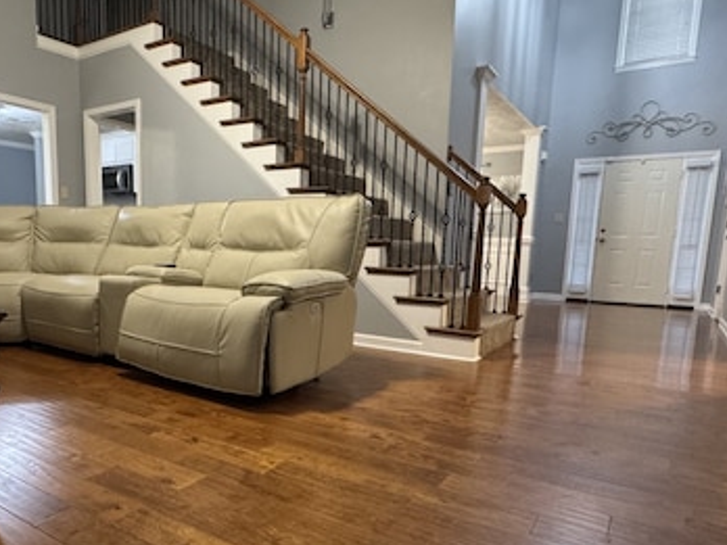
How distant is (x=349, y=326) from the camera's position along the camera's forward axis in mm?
2793

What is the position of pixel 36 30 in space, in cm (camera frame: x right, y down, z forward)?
(-320, -234, 495)

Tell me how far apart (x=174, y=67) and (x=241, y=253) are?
109 inches

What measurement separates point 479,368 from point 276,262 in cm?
145

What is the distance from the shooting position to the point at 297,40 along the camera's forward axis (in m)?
4.23

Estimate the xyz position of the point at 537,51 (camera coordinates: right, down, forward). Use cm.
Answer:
(200, -262, 722)

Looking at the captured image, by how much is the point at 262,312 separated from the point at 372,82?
126 inches

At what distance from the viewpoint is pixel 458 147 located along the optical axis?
4.78 m

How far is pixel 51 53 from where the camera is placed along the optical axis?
5105 millimetres

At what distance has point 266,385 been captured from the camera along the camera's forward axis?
2.28 m

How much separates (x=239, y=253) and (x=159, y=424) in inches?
46.8

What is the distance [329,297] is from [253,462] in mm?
1048

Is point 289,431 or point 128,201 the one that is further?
point 128,201

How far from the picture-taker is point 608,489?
68.9 inches

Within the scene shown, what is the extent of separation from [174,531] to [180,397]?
3.85ft

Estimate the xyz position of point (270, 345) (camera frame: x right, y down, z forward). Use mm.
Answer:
(-417, 324, 2247)

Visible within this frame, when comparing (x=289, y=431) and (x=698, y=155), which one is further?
(x=698, y=155)

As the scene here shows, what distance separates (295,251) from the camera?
2.78 meters

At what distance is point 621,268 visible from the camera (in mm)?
8041

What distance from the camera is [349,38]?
4.92m

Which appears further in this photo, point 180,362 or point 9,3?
point 9,3

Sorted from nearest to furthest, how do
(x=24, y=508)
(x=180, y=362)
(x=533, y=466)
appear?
(x=24, y=508), (x=533, y=466), (x=180, y=362)

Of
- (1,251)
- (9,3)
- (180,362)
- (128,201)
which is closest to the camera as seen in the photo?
(180,362)
